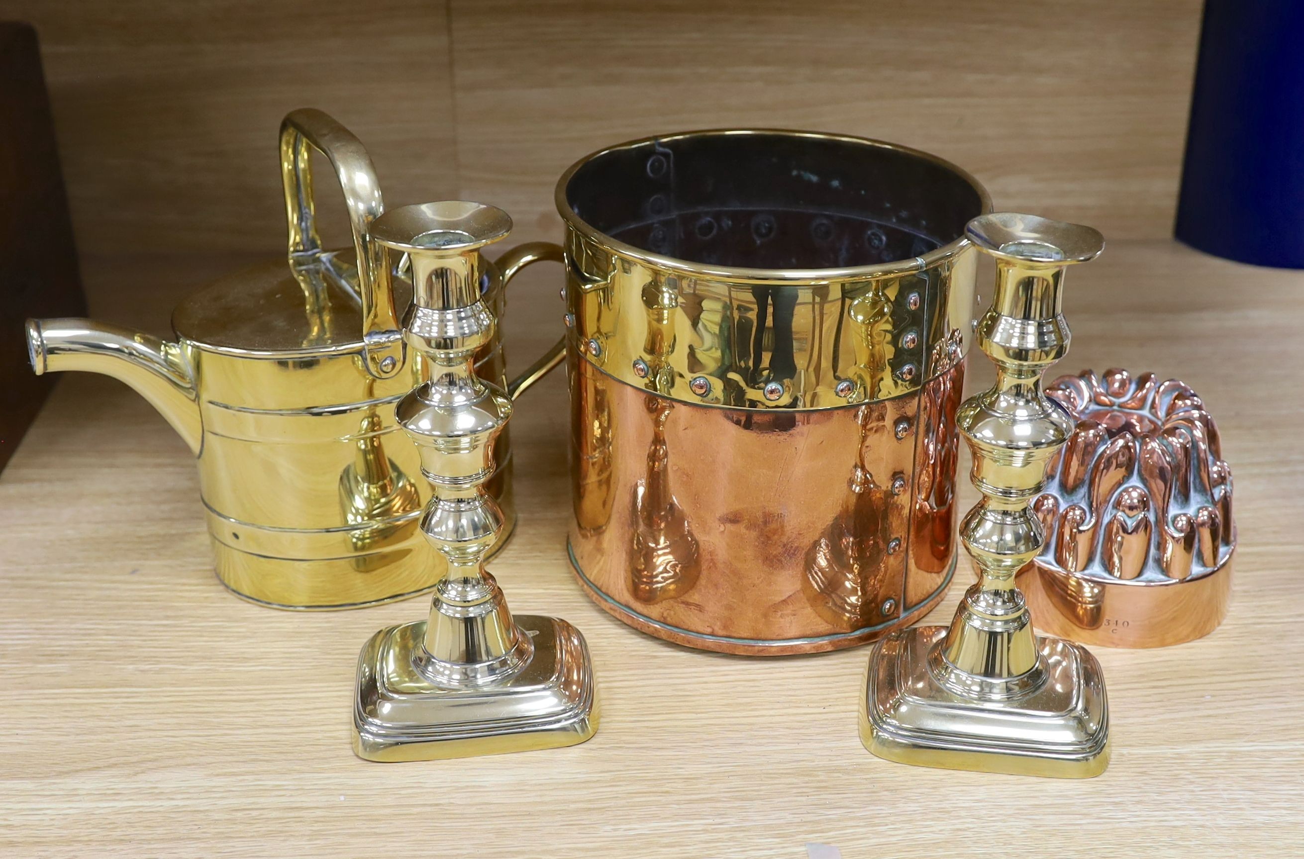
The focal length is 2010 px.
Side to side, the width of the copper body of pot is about 18.1 cm.
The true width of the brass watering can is 25.3 cm.
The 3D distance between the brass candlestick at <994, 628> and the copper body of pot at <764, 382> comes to 15.2 cm.
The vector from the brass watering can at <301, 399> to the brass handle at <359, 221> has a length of 9.1 cm.
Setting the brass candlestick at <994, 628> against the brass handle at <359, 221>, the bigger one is the brass candlestick.
